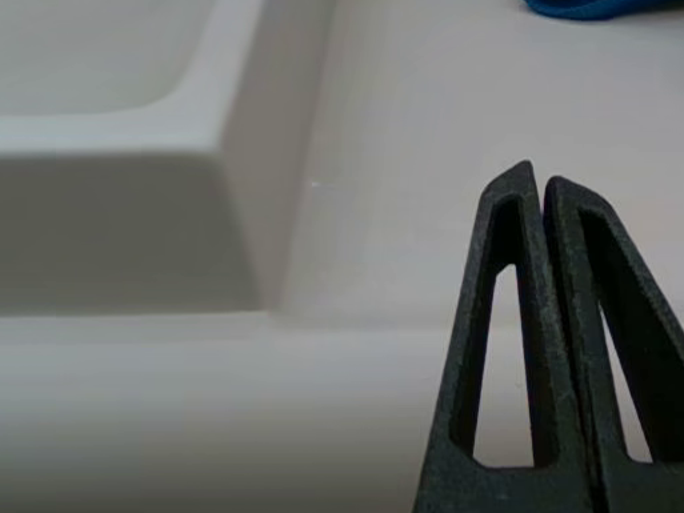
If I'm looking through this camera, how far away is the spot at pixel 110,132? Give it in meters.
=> About 0.209 m from the camera.
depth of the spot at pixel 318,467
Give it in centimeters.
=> Close to 21.5 cm.
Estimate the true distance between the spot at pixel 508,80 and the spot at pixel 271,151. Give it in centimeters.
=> 10.5 cm
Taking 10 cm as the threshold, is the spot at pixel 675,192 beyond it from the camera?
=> Yes
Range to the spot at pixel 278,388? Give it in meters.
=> Looks like 0.218 m.
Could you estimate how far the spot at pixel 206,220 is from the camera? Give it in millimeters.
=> It's roughly 219 mm from the lens.
